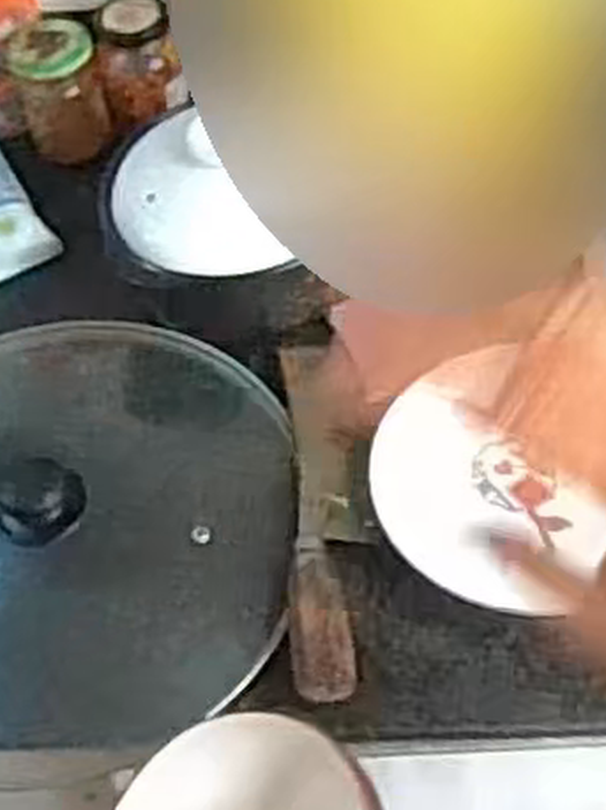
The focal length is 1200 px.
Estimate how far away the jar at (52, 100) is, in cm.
94.5
